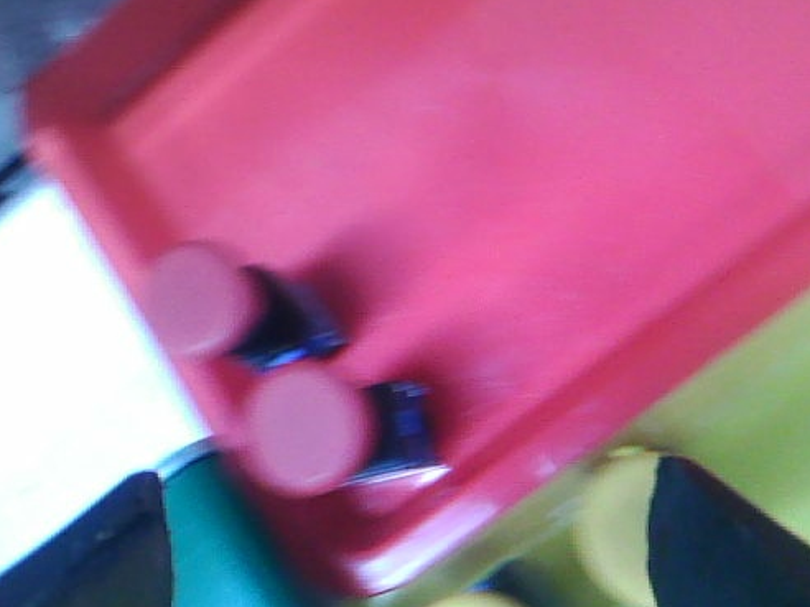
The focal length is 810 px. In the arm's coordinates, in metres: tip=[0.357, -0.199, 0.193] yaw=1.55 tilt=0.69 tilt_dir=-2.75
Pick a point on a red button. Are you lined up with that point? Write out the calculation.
Red button: pixel (311, 423)
Spot straight below the gripper: (582, 525)
Gap right in the picture ≈ -0.061 m
Gap up in the picture ≈ 0.028 m
Picture right, in the arm's axes = (cos(yaw), sin(yaw)) = (cos(1.55), sin(1.55)) = (0.021, 1.000)
Picture up, in the arm's axes = (-sin(yaw), cos(yaw)) = (-1.000, 0.021)
Move = gap right × picture right + gap up × picture up = -0.061 × (0.021, 1.000) + 0.028 × (-1.000, 0.021) = (-0.029, -0.060) m
New position = tip + move = (0.357, -0.199) + (-0.029, -0.060) = (0.328, -0.259) m
Length of the move = √((-0.029)² + (-0.060)²) = 0.067 m
Lined up (within 0.02 m)? 0.067 ≥ 0.02, so no
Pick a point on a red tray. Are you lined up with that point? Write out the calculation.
Red tray: pixel (552, 158)
Spot straight below the gripper: (582, 525)
Gap right in the picture ≈ 0.000 m
Gap up in the picture ≈ 0.129 m
Picture right, in the arm's axes = (cos(yaw), sin(yaw)) = (cos(1.55), sin(1.55)) = (0.021, 1.000)
Picture up, in the arm's axes = (-sin(yaw), cos(yaw)) = (-1.000, 0.021)
Move = gap right × picture right + gap up × picture up = 0.000 × (0.021, 1.000) + 0.129 × (-1.000, 0.021) = (-0.129, 0.003) m
New position = tip + move = (0.357, -0.199) + (-0.129, 0.003) = (0.228, -0.196) m
Length of the move = √((-0.129)² + 0.003²) = 0.129 m
Lined up (within 0.02 m)? 0.129 ≥ 0.02, so no
